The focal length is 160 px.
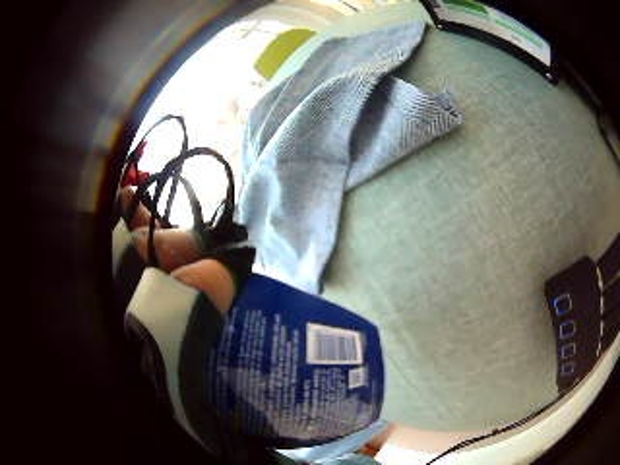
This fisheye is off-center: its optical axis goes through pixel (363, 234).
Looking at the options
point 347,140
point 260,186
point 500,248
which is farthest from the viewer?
point 260,186

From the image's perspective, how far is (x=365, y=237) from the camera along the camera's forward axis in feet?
0.431

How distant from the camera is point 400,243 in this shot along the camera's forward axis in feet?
0.369

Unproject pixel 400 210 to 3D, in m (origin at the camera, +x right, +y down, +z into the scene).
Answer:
(0.026, -0.017, 0.109)

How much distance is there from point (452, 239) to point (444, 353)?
0.316 ft

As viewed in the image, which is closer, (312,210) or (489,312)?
(489,312)

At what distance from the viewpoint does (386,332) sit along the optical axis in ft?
0.427

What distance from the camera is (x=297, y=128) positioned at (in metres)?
0.098

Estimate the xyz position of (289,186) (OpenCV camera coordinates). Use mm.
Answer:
(-67, -43, 130)

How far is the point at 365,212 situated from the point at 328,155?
5.6 centimetres

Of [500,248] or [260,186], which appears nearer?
[500,248]

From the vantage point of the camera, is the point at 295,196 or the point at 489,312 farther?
the point at 295,196

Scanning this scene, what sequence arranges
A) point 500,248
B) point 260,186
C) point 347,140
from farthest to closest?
point 260,186 > point 347,140 > point 500,248

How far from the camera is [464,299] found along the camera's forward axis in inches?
3.40

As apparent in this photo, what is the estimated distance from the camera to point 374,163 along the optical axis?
4.03 inches

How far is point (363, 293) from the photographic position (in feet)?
0.462

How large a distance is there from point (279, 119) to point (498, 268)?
240mm

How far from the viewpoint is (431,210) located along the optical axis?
0.313ft

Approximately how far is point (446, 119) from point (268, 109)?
215 mm

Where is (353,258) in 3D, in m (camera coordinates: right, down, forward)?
(-0.009, 0.022, 0.143)

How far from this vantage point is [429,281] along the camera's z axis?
101 millimetres

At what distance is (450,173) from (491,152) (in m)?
0.031

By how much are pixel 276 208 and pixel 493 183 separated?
7.03 inches
